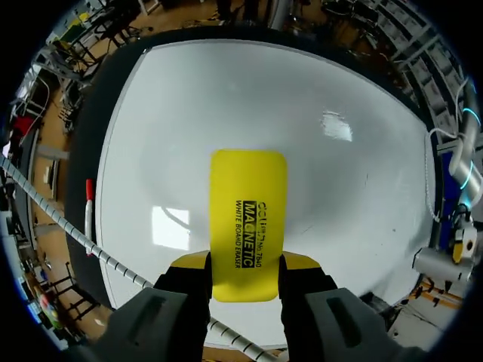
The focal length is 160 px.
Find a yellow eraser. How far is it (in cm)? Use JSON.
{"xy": [247, 177], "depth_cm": 8.8}
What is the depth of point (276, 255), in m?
0.09
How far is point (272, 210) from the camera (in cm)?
8.9
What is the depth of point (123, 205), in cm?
18.6
